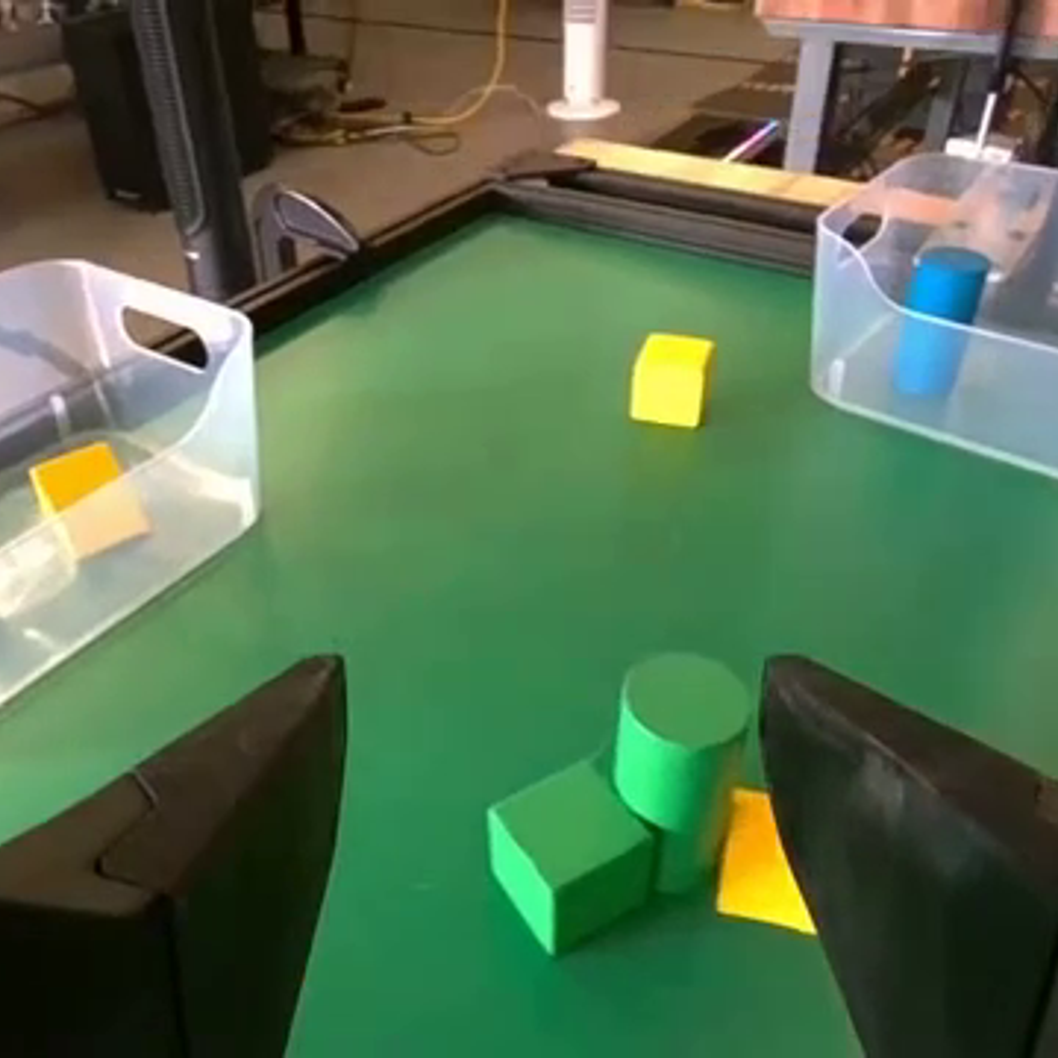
**Question:** Which half of the picture (right or left) would you mask so that the yellow wedge stays visible?
**Answer:** left

**Question:** Rejecting the object shown lower in the frame, which of the green cube at pixel (565, 862) or the blue cylinder at pixel (950, 312) would be chosen?
**Answer:** the blue cylinder

**Question:** To move the blue cylinder at pixel (950, 312) toward the middle of the image, do I slide it left or right?
**Answer:** left

**Question:** Tapping the blue cylinder at pixel (950, 312) on its left side as the camera sees it: will that move the blue cylinder at pixel (950, 312) away from the green cylinder at pixel (686, 733)?
**Answer:** yes

**Question:** For which would a laser rangefinder at the camera measure a longer light flight time: the blue cylinder at pixel (950, 312) or the green cylinder at pixel (686, 733)?
**Answer:** the blue cylinder

**Question:** Suppose the image were accidentally flipped left-to-right. On which side of centre would the yellow wedge then be, right or left?
**Answer:** left

